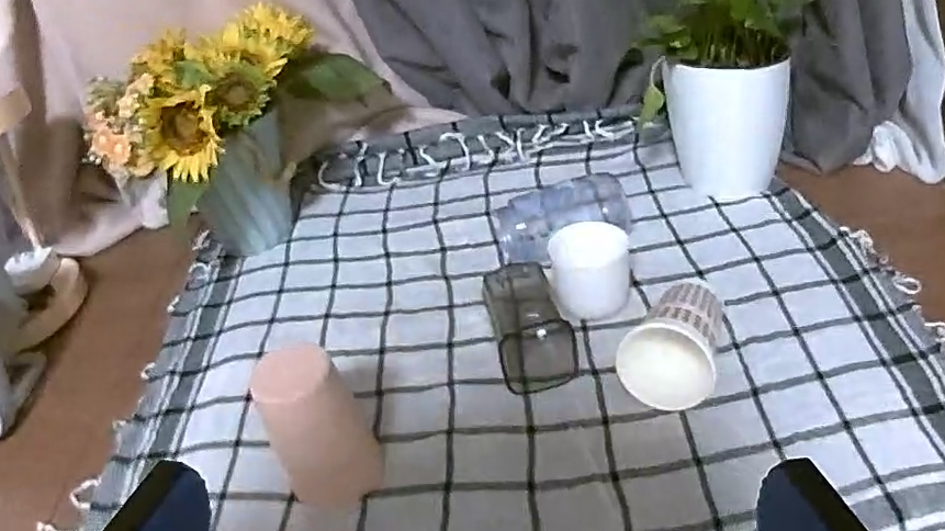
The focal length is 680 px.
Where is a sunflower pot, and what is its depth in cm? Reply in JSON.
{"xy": [249, 208], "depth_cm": 73.9}
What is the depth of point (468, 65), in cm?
80.3
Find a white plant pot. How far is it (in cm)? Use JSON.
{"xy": [724, 114], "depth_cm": 63.6}
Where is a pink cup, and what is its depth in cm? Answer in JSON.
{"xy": [316, 427], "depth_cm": 42.1}
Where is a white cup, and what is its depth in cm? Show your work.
Location: (591, 253)
Edge pixels: (588, 222), (588, 319)
Size in the image = 319 - 222 = 97 px
Real size: about 8.4 cm
Distance = focal length * real size / size in the image = 680 * 8.4 / 97 = 58.9 cm
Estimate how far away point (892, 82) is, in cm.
64.3
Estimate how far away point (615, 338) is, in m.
0.55
